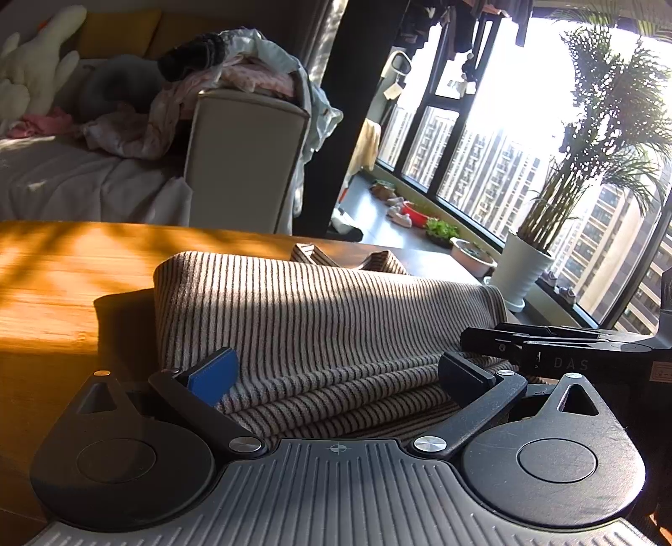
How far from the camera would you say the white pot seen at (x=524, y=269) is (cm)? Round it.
153 centimetres, roughly.
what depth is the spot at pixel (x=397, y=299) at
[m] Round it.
It's about 0.20 metres away.
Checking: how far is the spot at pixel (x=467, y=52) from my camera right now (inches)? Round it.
Depth: 79 inches.
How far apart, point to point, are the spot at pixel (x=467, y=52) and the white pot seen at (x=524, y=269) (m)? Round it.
I'd say 1.93 metres.
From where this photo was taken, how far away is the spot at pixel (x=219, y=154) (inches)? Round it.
23 inches from the camera.
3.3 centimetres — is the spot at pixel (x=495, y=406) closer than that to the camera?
nope
